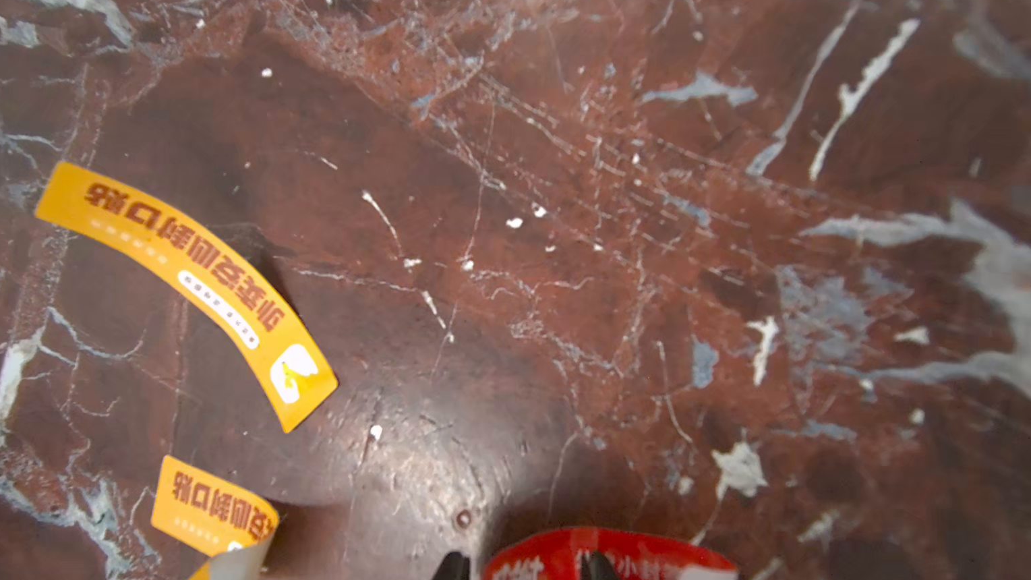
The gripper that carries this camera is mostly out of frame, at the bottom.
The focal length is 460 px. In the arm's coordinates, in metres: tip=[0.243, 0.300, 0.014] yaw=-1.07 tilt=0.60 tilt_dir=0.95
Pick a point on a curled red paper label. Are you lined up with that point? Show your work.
Curled red paper label: pixel (667, 566)
Going straight down, the gripper lands at: (529, 564)
Offset right in the image ≈ 0.028 m
Offset up in the image ≈ 0.004 m
Image right, in the arm's axes = (cos(yaw), sin(yaw)) = (cos(-1.07), sin(-1.07)) = (0.480, -0.877)
Image up, in the arm's axes = (-sin(yaw), cos(yaw)) = (0.877, 0.480)
Move = offset right · image right + offset up · image up = 0.028 · (0.480, -0.877) + 0.004 · (0.877, 0.480) = (0.017, -0.023) m
New position = tip + move = (0.243, 0.300) + (0.017, -0.023) = (0.260, 0.277) m
Distance to move = √(0.017² + (-0.023)²) = 0.029 m
Lined up (within 0.02 m)? 0.029 ≥ 0.02, so no
